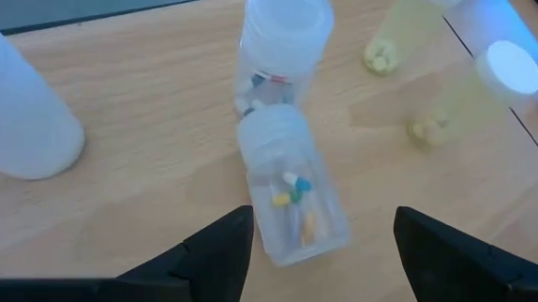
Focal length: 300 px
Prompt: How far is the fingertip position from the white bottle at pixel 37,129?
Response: Approx. 10.5 centimeters.

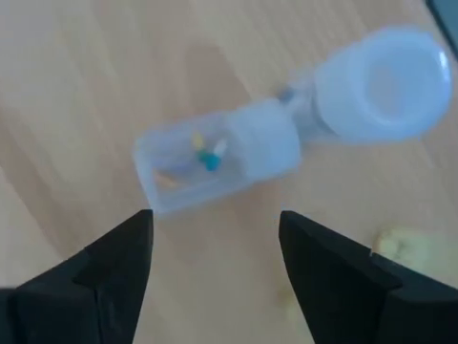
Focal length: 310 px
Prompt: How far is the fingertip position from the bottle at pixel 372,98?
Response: Approx. 6.3 centimeters.

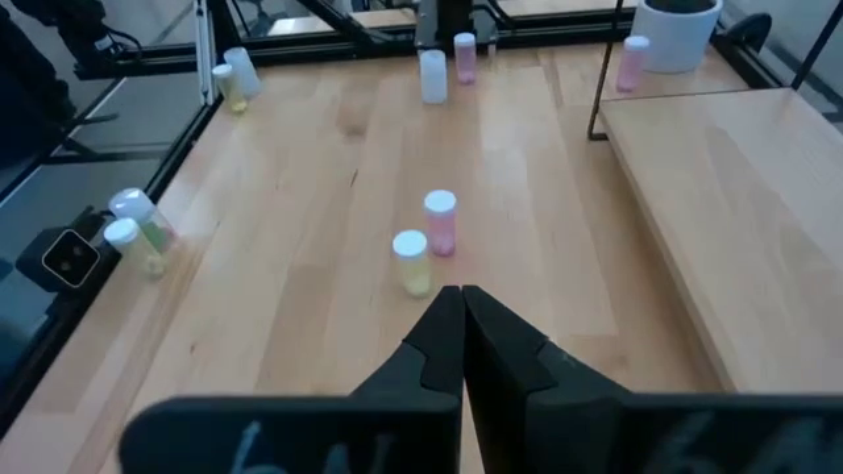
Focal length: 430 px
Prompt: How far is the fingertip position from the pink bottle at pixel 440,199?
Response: Approx. 25.5 centimeters.

